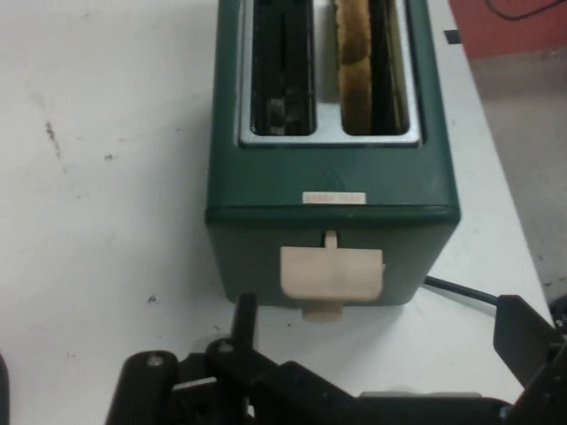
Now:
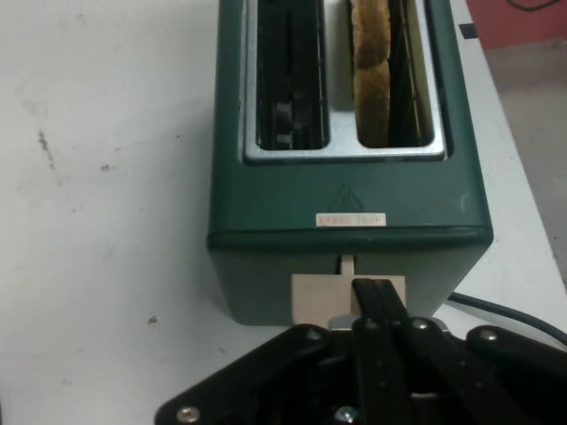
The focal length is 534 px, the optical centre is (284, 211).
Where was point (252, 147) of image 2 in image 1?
[247, 132]
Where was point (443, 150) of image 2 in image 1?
[418, 138]
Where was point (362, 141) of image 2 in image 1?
[346, 129]
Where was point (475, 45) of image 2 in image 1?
[458, 50]
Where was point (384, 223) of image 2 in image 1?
[363, 202]
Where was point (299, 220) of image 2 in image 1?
[288, 198]
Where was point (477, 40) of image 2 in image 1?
[461, 45]
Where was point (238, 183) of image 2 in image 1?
[234, 164]
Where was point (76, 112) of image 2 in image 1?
[81, 106]
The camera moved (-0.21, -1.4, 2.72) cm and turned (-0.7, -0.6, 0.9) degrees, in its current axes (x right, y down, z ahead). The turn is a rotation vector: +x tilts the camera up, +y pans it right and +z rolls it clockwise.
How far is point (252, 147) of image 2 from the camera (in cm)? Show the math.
In image 1: (247, 132)
Lens distortion: small
Without the rotation = (247, 132) rotated by (0.7, 0.6, -0.9) degrees = (251, 126)
Disparity in y = 126 - 147 = -21 px
Pixels from centre = 126 - 211 = -85 px
Depth = (focal length * move down - pixels from centre * move ahead) / disparity = (534 * (-1.4) - (-85) * 2.72) / (-21) = (-747.6 - (-231.2)) / (-21) = -516.4 / (-21) = 24.6 cm
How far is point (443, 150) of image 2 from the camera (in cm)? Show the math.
In image 1: (418, 138)
Lens distortion: small
Without the rotation = (418, 138) rotated by (0.7, 0.6, -0.9) degrees = (423, 129)
Disparity in y = 129 - 150 = -21 px
Pixels from centre = 129 - 211 = -82 px
Depth = (focal length * move down - pixels from centre * move ahead) / disparity = (534 * (-1.4) - (-82) * 2.72) / (-21) = (-747.6 - (-223.04)) / (-21) = -524.56 / (-21) = 25.0 cm
